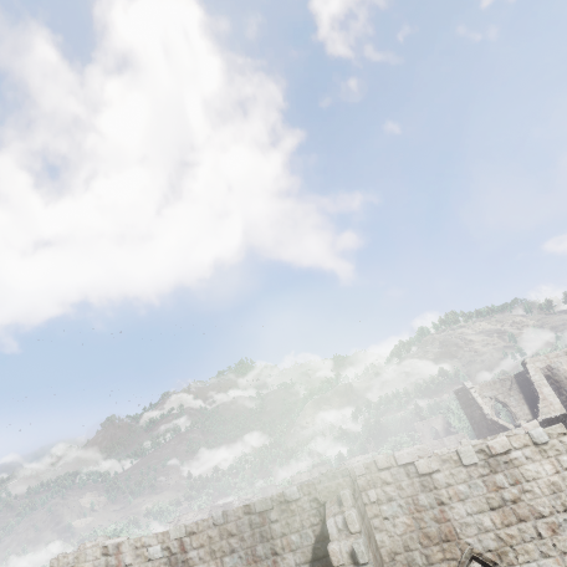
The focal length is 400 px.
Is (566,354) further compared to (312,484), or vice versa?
(566,354)

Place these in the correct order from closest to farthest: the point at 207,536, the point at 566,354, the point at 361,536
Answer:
the point at 361,536 → the point at 207,536 → the point at 566,354

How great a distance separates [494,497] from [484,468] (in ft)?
2.49

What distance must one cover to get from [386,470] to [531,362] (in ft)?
72.7

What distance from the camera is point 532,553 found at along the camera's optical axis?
34.3 feet

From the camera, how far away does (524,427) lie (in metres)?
20.1

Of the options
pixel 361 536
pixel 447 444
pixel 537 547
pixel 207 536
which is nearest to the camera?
pixel 361 536

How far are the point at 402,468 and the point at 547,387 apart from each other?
21.7 meters

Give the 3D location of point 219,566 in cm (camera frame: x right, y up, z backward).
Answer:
(-200, -868, -1151)

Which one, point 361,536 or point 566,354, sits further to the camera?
point 566,354

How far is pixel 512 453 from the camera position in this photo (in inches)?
455

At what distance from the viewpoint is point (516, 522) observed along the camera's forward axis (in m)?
10.8

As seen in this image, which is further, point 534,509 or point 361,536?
point 534,509

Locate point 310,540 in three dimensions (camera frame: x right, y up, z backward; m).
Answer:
(0.72, -7.62, -11.40)

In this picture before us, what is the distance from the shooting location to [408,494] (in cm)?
1151

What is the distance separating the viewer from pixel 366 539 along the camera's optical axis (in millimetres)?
8338

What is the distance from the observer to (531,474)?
1125cm

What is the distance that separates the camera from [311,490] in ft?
39.5

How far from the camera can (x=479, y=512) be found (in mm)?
11026

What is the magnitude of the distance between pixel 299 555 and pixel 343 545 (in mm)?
4637

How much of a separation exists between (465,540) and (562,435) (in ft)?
13.0

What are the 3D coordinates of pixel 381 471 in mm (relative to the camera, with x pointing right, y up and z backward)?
(2848, -5728, -11932)

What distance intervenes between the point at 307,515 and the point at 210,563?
3359 mm
